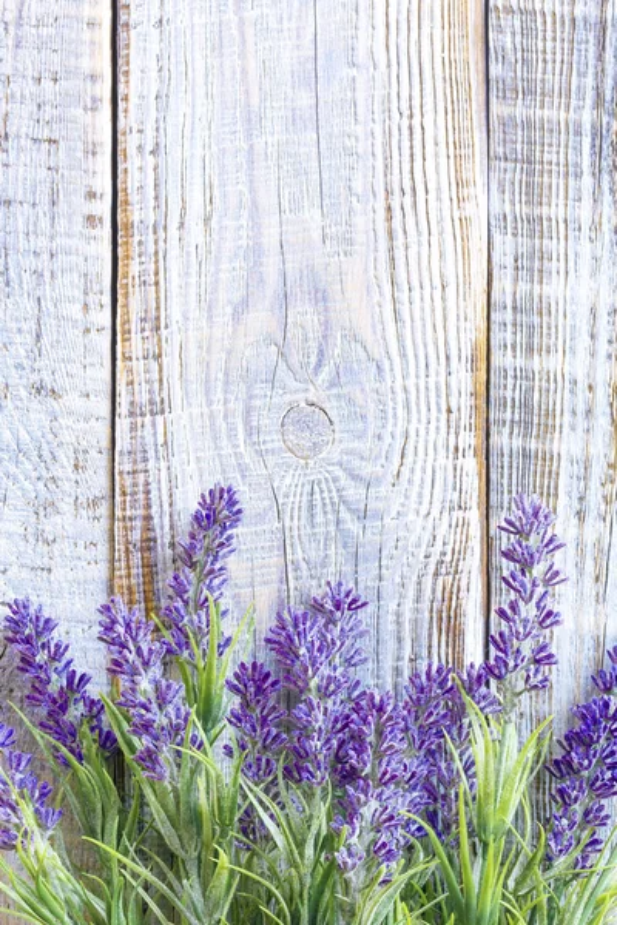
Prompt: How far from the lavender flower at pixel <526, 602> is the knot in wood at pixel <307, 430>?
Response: roughly 11.2 centimeters

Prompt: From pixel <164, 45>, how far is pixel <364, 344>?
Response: About 13.7 centimeters, straight-line.

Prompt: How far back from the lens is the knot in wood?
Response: Somewhere near 66.7 centimeters.

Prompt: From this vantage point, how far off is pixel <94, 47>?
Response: Somewhere near 66.5 centimeters.

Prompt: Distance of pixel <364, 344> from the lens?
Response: Looks like 66.7 centimeters.

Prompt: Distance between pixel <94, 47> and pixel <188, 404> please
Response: It comes to 14.1 centimeters.

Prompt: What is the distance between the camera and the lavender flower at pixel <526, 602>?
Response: Roughly 61.5 centimeters from the viewpoint.

